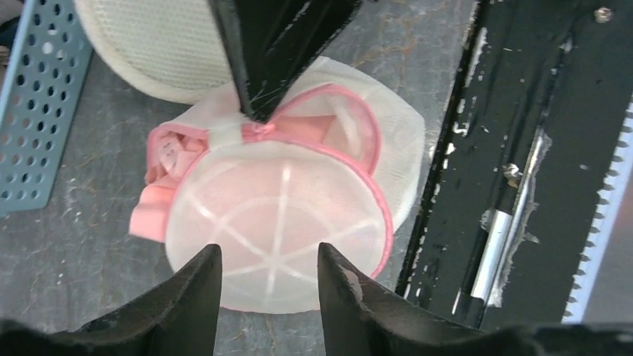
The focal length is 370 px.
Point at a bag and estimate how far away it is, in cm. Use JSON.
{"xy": [273, 188], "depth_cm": 23.8}
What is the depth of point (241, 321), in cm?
32.0
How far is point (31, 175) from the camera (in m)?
0.308
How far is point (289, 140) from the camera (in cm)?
22.9
